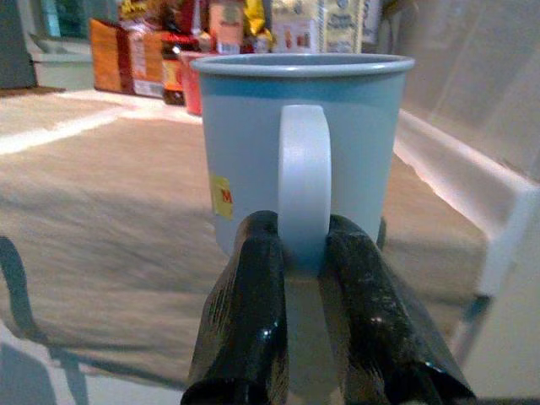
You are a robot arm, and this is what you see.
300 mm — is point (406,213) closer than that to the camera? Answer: yes
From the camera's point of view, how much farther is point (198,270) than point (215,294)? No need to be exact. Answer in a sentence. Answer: With point (215,294) set to zero depth, point (198,270) sits at 155 mm.
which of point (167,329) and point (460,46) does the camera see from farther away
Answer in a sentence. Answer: Checking point (167,329) against point (460,46), the farther from the camera turns out to be point (460,46).
